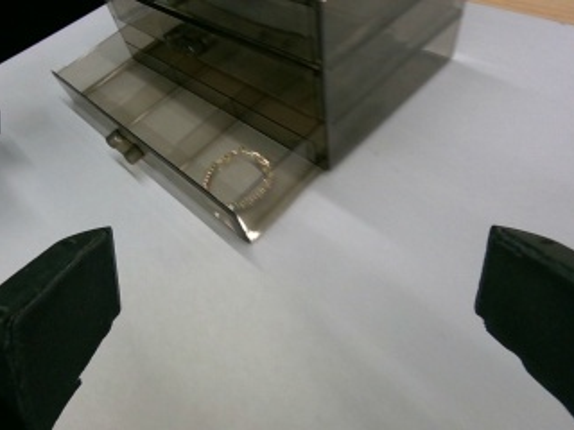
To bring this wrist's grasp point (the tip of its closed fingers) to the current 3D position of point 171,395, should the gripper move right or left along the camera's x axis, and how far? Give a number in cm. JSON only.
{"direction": "left", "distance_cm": 5.4}

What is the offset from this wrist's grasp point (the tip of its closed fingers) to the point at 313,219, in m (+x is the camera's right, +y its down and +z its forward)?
(0.013, -0.004, 0.108)

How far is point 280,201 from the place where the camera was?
22.6cm

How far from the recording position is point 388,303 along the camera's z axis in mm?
187

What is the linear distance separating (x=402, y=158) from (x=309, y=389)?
0.14 metres

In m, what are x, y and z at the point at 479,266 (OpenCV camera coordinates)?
(0.092, 0.025, 0.193)

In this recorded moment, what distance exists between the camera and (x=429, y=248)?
0.661ft

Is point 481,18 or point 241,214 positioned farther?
point 481,18

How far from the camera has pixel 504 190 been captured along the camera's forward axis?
21.5cm

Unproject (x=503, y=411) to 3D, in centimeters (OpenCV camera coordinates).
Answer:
(8.4, 7.7, 15.7)

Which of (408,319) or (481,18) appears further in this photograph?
(481,18)

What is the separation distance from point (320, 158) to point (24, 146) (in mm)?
243

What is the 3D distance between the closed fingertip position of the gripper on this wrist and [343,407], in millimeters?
92

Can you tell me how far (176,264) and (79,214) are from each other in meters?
0.09

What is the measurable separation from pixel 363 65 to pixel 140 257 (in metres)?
0.16

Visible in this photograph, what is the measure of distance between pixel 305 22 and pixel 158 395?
17.9cm

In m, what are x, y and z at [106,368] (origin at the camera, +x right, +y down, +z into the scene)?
(-0.088, 0.075, 0.184)

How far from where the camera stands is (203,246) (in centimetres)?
22.0

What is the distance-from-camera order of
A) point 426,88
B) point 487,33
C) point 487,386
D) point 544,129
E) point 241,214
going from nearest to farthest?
1. point 487,386
2. point 241,214
3. point 544,129
4. point 426,88
5. point 487,33

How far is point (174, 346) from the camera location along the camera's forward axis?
18.7cm

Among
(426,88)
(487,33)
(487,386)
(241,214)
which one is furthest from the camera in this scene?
(487,33)

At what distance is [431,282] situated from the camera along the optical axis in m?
0.19

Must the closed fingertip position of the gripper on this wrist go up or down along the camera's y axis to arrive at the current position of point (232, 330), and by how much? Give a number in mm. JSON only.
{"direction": "down", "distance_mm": 50}

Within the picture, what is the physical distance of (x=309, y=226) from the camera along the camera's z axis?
0.22 meters

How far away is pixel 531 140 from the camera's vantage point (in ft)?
0.76

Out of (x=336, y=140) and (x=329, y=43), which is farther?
(x=336, y=140)

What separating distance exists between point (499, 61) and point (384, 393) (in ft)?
0.78
